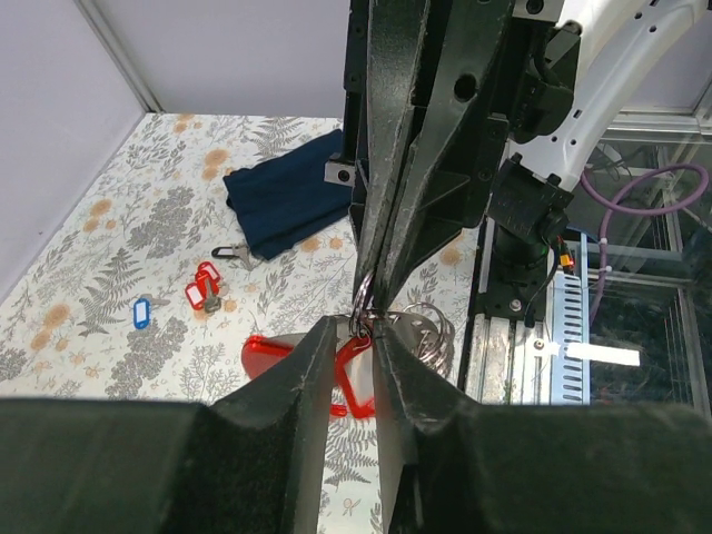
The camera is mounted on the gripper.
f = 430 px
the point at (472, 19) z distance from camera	0.14m.
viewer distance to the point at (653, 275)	0.53m.
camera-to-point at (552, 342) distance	0.50m.
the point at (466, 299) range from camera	0.55m.
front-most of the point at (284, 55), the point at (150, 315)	The point at (150, 315).
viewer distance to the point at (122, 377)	0.57m.
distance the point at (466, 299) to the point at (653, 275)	0.23m.
